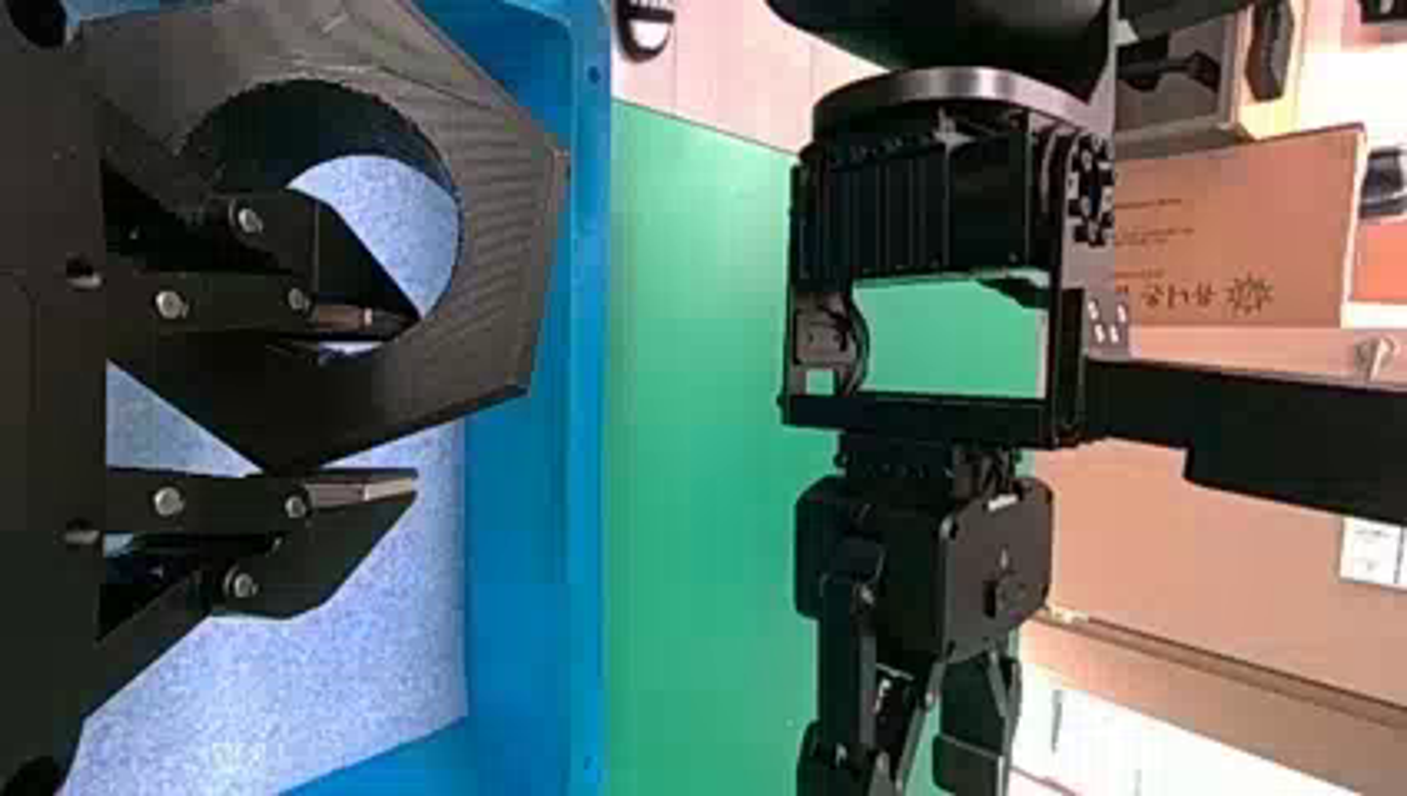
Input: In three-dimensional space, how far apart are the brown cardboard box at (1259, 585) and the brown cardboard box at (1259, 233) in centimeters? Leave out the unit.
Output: 94.8
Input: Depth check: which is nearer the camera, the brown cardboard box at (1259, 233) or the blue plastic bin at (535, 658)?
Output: blue plastic bin
